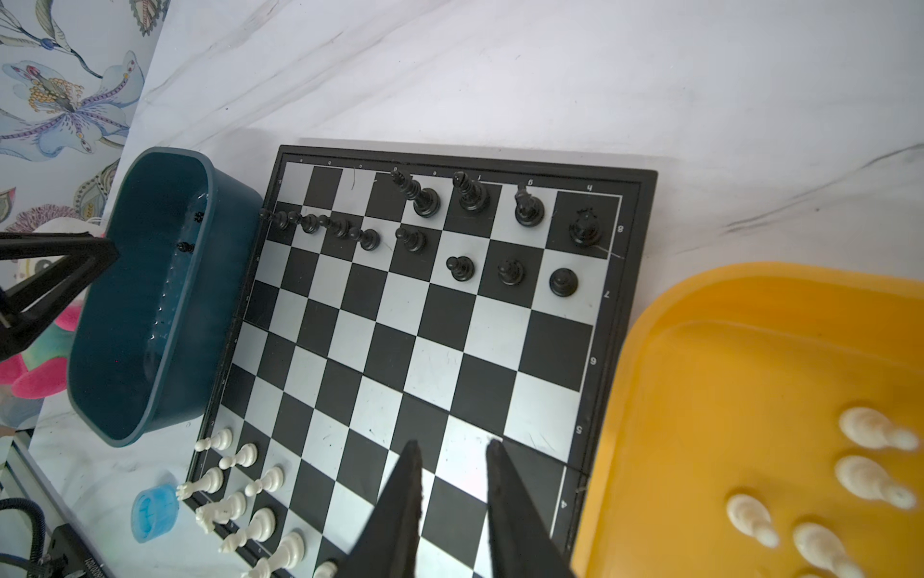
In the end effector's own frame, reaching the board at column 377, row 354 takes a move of 2.0 in to the left, 2.6 in down and 4.8 in forward.
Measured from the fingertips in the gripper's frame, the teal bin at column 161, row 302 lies 13.0 in to the left, 4.3 in down and 10.3 in forward.
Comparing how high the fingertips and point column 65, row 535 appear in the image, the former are higher.
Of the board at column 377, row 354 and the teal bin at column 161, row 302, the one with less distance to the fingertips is the board.
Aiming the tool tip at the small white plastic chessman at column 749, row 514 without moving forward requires 5.5 in to the right and 2.9 in down.
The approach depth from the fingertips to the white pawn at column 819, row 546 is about 0.5 in.
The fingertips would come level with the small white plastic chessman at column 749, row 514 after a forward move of 0.9 in.
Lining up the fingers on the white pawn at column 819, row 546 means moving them 6.3 in to the right and 2.9 in down.
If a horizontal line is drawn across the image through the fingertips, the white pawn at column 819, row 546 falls below it.
